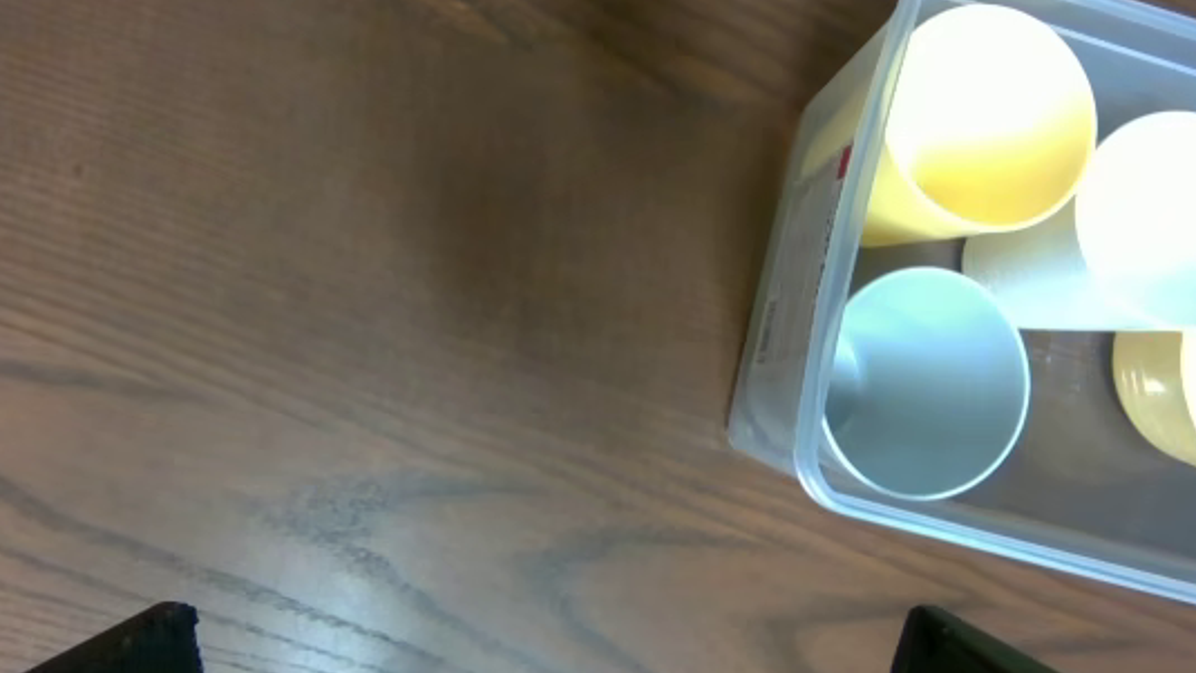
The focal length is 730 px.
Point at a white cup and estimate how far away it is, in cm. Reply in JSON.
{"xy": [926, 401], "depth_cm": 27.8}
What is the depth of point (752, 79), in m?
0.321
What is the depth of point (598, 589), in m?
0.315
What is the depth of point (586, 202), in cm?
31.4
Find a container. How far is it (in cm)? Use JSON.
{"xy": [1092, 508], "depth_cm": 33.8}
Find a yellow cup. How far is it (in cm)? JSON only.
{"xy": [991, 128], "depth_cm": 26.4}
